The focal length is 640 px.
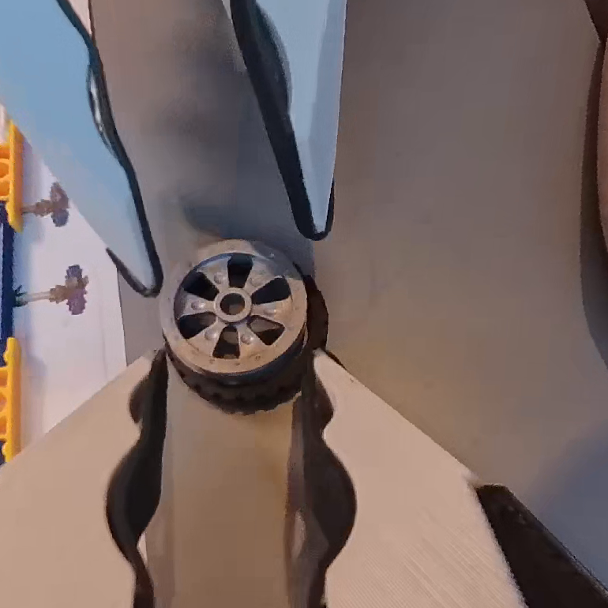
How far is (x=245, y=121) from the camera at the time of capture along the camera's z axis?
0.699ft

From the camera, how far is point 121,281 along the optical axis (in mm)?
185

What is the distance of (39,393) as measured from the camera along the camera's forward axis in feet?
0.551

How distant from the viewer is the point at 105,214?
14.1 cm

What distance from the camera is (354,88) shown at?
21.9 cm

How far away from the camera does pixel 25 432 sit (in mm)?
162

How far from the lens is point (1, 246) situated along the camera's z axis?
0.603ft
